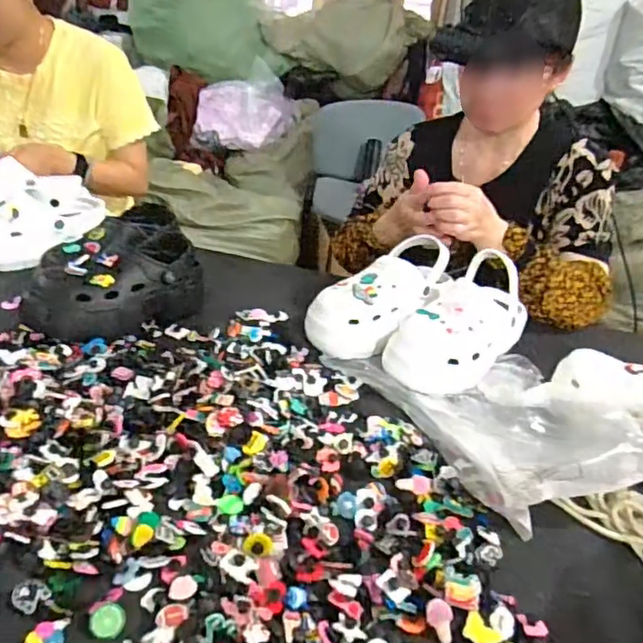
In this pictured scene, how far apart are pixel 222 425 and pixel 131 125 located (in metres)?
0.789

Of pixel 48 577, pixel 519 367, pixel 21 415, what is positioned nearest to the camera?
pixel 48 577

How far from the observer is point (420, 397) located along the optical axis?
71.8 centimetres

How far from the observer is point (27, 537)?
1.667ft

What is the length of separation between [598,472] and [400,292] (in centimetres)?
34.3

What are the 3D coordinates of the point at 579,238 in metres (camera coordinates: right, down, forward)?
(0.416, -0.133, 0.936)

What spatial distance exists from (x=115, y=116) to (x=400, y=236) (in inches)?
24.88

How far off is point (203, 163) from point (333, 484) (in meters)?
2.303

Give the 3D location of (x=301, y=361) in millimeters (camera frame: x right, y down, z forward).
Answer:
(-26, 54, 775)

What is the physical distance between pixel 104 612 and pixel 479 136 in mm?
915

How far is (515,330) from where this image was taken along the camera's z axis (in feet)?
2.671

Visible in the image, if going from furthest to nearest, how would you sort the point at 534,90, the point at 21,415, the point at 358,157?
the point at 358,157, the point at 534,90, the point at 21,415

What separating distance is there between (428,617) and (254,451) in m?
0.234

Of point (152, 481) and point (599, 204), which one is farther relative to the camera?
point (599, 204)

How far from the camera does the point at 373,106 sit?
7.829 ft

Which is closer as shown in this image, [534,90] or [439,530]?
[439,530]

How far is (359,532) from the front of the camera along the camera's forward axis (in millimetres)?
554

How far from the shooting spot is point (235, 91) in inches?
107.05

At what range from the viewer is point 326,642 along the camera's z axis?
46.0 cm

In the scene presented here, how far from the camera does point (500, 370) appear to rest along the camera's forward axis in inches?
31.99

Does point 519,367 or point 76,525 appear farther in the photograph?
point 519,367

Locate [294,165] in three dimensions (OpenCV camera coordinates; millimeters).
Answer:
(-119, -694, 2594)

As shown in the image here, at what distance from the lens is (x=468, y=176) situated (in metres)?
1.054
